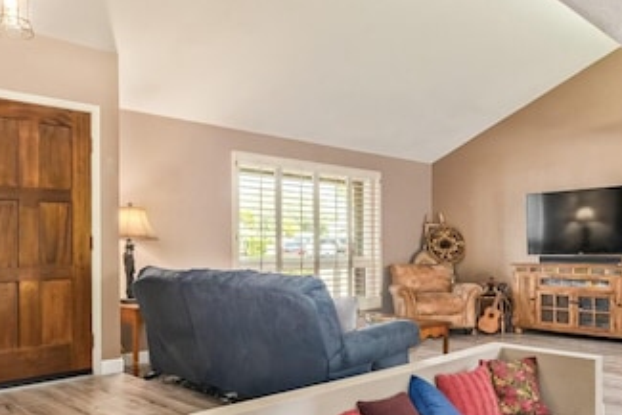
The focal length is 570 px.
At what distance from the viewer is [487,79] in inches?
269

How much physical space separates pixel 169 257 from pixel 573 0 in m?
4.10

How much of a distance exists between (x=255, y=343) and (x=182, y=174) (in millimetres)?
2633

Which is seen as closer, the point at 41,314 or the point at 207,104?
the point at 41,314

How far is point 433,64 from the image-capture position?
20.5 feet

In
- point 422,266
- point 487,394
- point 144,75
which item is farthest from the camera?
point 422,266

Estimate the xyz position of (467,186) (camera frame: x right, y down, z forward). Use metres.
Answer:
(2.26, -0.28, 8.16)

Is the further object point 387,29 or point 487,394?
point 387,29

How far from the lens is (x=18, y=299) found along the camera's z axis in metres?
3.96

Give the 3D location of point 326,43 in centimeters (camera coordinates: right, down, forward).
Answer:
(14, -150, 537)

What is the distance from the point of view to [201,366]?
151 inches

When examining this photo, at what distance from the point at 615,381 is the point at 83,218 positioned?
14.4ft

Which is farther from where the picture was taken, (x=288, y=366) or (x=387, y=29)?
(x=387, y=29)

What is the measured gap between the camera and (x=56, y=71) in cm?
427

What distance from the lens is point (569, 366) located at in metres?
3.54

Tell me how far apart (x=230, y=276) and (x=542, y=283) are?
4.72 m

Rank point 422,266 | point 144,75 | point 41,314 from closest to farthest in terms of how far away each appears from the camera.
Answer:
point 41,314 < point 144,75 < point 422,266

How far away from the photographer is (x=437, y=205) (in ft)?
28.0

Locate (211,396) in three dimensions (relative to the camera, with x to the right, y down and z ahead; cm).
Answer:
(-69, 132, 382)

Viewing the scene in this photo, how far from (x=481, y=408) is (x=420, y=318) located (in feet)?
12.3

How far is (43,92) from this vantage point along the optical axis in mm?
4184

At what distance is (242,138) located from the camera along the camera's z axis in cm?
621

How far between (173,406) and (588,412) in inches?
103
